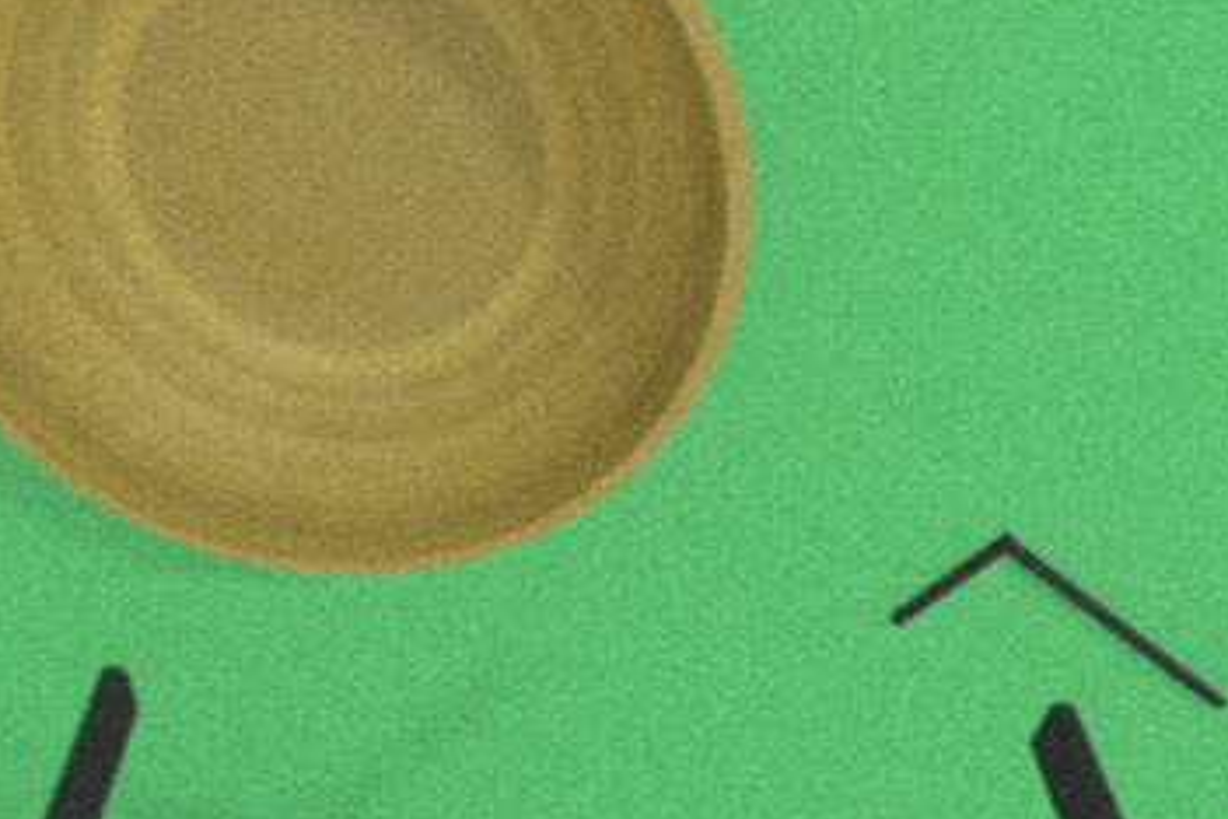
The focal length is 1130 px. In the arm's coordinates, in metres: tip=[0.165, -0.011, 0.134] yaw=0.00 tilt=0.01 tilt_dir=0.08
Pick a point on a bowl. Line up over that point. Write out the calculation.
Bowl: at (302, 204)
Where the gripper would land: (572, 390)
Offset right in the picture ≈ -0.043 m
Offset up in the picture ≈ 0.025 m
Picture right, in the arm's axes = (cos(yaw), sin(yaw)) = (cos(0.00), sin(0.00)) = (1.000, 0.000)
Picture up, in the arm's axes = (-sin(yaw), cos(yaw)) = (0.000, 1.000)
Move = offset right × picture right + offset up × picture up = -0.043 × (1.000, 0.000) + 0.025 × (0.000, 1.000) = (-0.043, 0.025) m
New position = tip + move = (0.165, -0.011) + (-0.043, 0.025) = (0.122, 0.014) m
Distance to move = √((-0.043)² + 0.025²) = 0.050 m
Already lined up (within 0.02 m)? 0.050 ≥ 0.02, so no
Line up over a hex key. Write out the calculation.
Hex key: at (1061, 589)
Where the gripper would land: (572, 390)
Offset right in the picture ≈ 0.104 m
Offset up in the picture ≈ -0.053 m
Picture right, in the arm's axes = (cos(yaw), sin(yaw)) = (cos(0.00), sin(0.00)) = (1.000, 0.000)
Picture up, in the arm's axes = (-sin(yaw), cos(yaw)) = (0.000, 1.000)
Move = offset right × picture right + offset up × picture up = 0.104 × (1.000, 0.000) + (-0.053) × (0.000, 1.000) = (0.104, -0.053) m
New position = tip + move = (0.165, -0.011) + (0.104, -0.053) = (0.269, -0.064) m
Distance to move = √(0.104² + (-0.053)²) = 0.117 m
Already lined up (within 0.02 m)? 0.117 ≥ 0.02, so no
